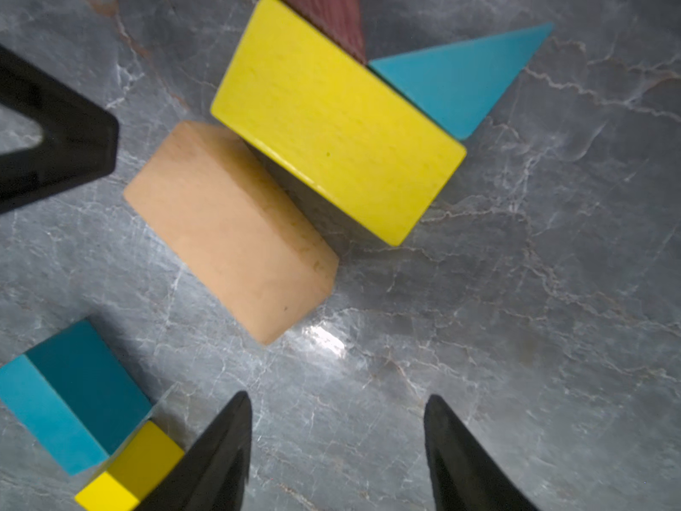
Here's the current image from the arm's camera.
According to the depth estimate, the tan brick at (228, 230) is 3 inches from the camera.
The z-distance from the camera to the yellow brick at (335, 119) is 3 inches.
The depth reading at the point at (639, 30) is 3 inches.
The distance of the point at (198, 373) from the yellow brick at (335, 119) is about 5 inches.
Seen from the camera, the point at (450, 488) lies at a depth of 3 inches.
